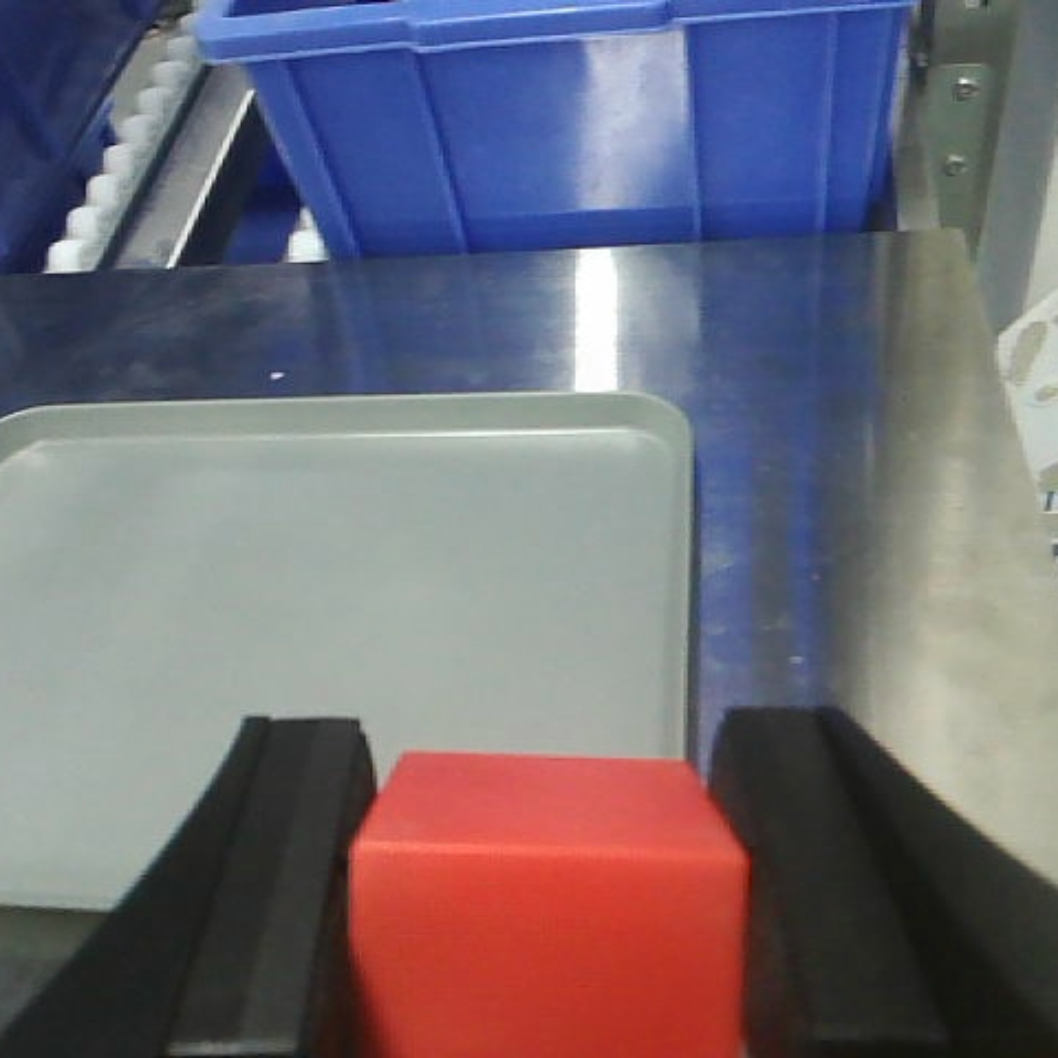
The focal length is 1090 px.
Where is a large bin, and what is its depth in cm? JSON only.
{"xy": [444, 126], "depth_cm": 56.9}
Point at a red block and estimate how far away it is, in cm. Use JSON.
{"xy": [547, 904], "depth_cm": 9.1}
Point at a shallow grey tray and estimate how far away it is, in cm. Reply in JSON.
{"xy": [455, 571], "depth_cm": 44.5}
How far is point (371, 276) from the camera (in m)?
0.62
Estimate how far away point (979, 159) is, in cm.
68.5
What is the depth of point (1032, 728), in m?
0.36
